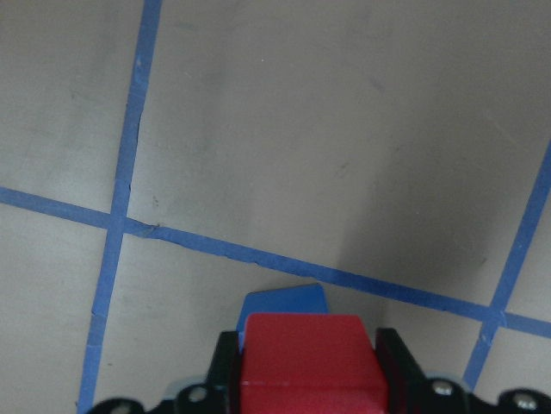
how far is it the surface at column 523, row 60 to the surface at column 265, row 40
~5.5 inches

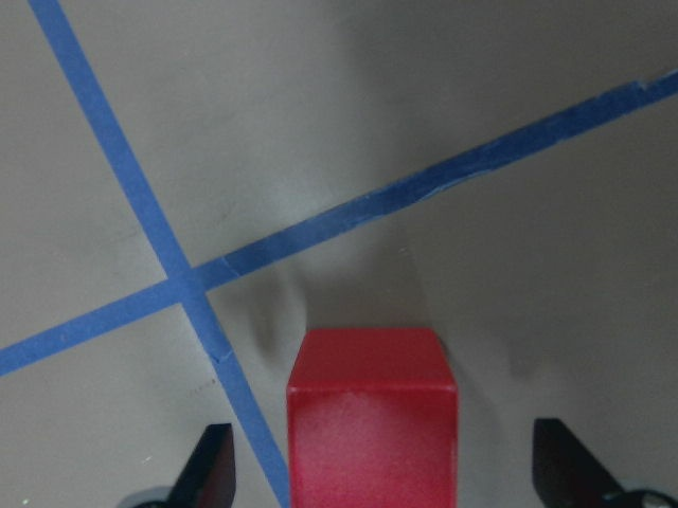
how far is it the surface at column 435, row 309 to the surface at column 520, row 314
~1.2 inches

